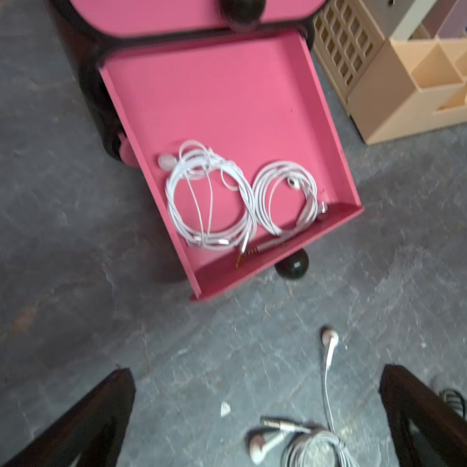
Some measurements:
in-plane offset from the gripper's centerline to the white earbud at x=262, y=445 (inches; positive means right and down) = 0.1, 5.7
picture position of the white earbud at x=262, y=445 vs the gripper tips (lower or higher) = lower
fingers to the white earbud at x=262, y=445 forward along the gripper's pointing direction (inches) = 2.0
